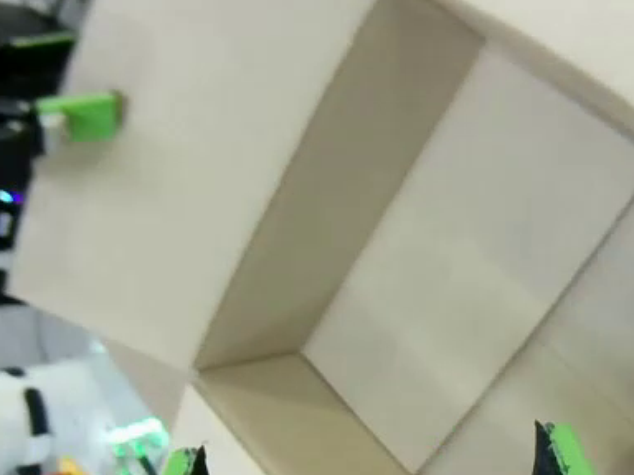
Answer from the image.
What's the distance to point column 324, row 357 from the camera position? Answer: Estimated at 16.3 in.
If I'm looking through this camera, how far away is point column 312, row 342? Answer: Somewhere near 16.5 in.
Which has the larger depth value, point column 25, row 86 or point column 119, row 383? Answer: Point column 119, row 383 is further.
